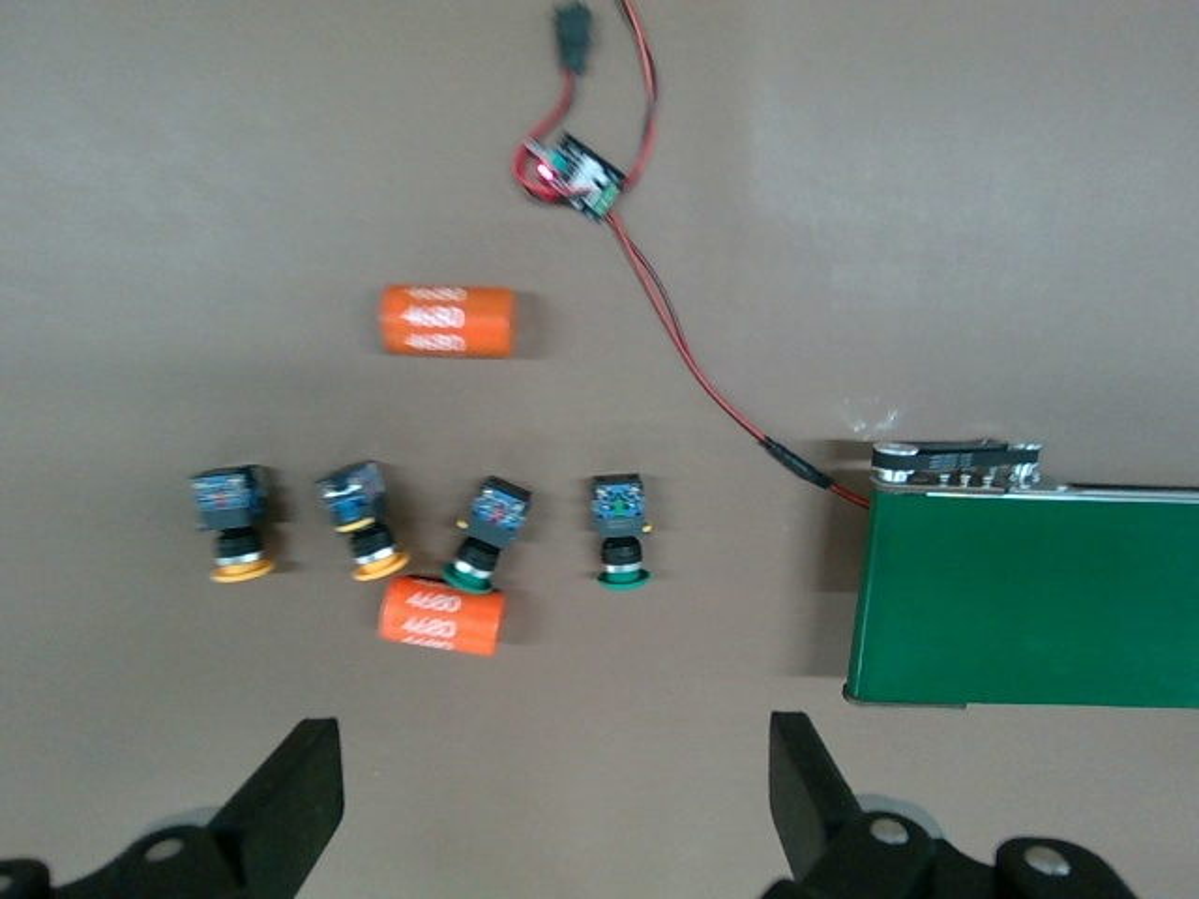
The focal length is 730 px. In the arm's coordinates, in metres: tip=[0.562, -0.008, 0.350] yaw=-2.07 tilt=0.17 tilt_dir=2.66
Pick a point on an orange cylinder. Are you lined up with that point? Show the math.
Orange cylinder: pixel (426, 319)
Going straight down, the gripper lands at: (588, 415)
Offset right in the image ≈ -0.099 m
Offset up in the image ≈ 0.073 m
Image right, in the arm's axes = (cos(yaw), sin(yaw)) = (cos(-2.07), sin(-2.07)) = (-0.479, -0.878)
Image up, in the arm's axes = (-sin(yaw), cos(yaw)) = (0.878, -0.479)
Move = offset right × image right + offset up × image up = -0.099 × (-0.479, -0.878) + 0.073 × (0.878, -0.479) = (0.112, 0.052) m
Goal = tip + move = (0.562, -0.008) + (0.112, 0.052) = (0.674, 0.044) m
Length of the move = √(0.112² + 0.052²) = 0.123 m
Lined up (within 0.02 m)? 0.123 ≥ 0.02, so no
